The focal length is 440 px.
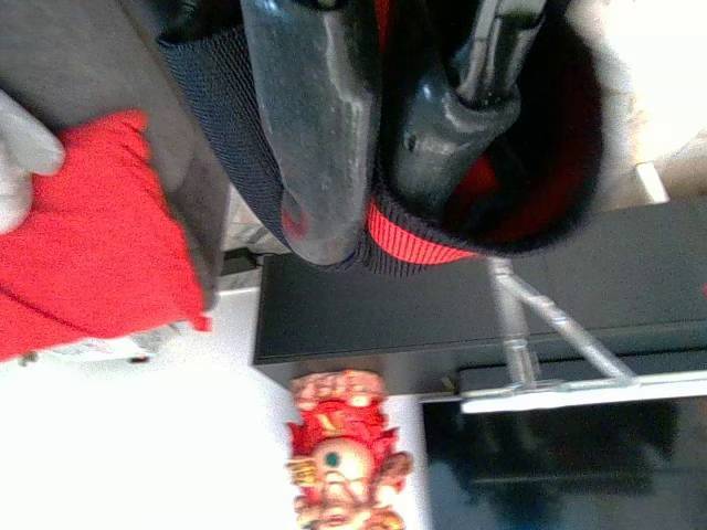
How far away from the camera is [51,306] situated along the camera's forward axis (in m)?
0.68

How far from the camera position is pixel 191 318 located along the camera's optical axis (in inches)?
28.73

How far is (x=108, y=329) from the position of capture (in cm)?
72.0

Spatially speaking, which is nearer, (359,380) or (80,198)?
(80,198)

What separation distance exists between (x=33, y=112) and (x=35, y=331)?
345mm

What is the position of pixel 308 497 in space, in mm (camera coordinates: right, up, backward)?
(-121, -593, -1148)

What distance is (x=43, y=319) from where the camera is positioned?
27.09 inches

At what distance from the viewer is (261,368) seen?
3.750ft

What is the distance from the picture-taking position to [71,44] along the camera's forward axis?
1.900 ft

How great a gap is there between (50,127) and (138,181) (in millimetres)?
130

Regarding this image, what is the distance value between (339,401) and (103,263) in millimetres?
691

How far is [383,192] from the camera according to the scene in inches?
2.53

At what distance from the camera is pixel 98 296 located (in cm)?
68.6

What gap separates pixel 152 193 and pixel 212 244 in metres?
0.25

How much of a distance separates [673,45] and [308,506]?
4.659 ft

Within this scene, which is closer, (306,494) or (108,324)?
(108,324)

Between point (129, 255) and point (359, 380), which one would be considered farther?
point (359, 380)

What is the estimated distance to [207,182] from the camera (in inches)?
36.60

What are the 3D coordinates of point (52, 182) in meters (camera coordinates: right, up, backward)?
(-0.418, 0.122, -0.603)

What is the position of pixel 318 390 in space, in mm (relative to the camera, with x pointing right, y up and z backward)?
(-95, -314, -1161)

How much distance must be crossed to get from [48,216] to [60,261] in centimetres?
6.9
